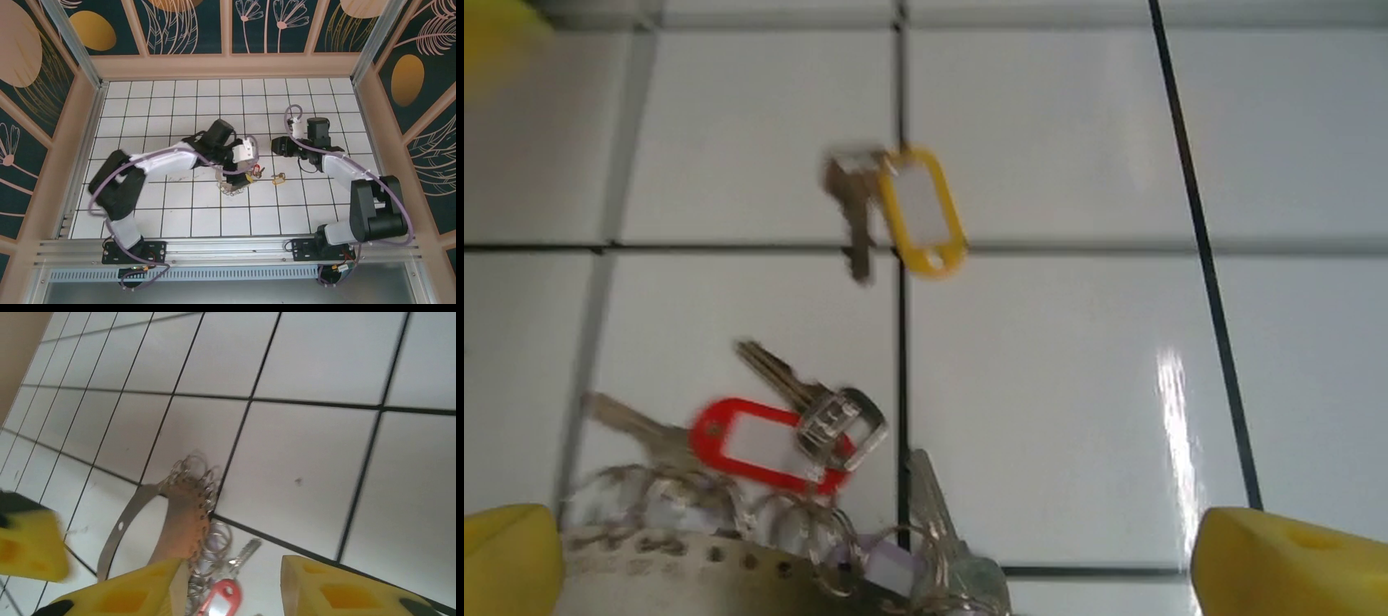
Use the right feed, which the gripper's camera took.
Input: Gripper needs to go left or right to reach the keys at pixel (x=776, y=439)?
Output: Left.
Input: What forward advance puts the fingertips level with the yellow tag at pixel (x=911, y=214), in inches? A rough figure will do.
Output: Roughly 6 in.
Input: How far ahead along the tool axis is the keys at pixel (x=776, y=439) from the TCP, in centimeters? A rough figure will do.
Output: Roughly 9 cm.
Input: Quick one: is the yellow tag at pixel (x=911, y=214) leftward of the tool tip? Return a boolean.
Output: False
